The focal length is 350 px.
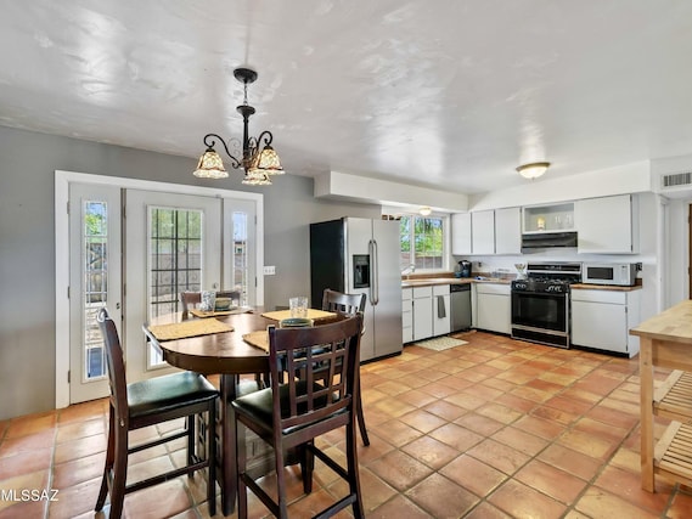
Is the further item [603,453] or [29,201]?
[29,201]

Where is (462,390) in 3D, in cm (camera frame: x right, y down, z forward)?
(109, 123, 326)

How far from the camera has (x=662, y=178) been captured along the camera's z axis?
13.3ft

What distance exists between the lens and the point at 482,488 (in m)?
1.92

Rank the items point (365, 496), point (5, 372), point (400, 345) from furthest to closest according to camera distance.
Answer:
point (400, 345), point (5, 372), point (365, 496)

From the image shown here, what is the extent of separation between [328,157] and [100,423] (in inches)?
122

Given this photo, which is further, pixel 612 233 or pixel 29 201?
pixel 612 233

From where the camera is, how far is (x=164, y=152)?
341 centimetres

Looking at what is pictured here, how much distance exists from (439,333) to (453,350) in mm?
654

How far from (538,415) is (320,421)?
82.9 inches

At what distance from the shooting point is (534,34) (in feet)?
5.61

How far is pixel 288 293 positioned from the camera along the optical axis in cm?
433

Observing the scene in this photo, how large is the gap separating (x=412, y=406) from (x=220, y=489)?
1.65 m

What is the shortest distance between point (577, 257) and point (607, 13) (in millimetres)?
4240

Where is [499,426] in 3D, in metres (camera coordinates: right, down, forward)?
(1.14, 1.24, 2.61)

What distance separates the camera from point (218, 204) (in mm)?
3762

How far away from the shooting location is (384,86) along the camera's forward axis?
2209 mm

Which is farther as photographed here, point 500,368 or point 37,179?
point 500,368

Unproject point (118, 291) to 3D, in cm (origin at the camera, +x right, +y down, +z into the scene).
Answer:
(-212, 29, 320)

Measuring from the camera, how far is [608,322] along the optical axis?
14.2ft

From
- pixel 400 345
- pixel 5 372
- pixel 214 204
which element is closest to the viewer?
pixel 5 372

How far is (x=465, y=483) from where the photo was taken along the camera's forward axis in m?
1.96

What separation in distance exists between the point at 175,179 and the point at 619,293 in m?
5.26
